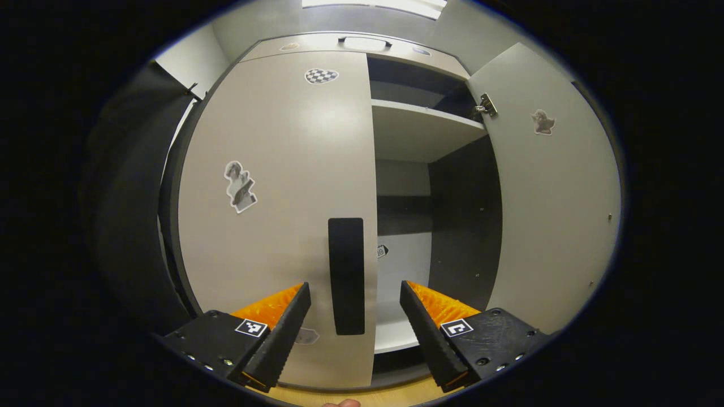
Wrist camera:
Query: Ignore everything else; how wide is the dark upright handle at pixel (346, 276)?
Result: 1.1 in
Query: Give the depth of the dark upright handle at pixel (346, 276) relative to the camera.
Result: 5.5 in
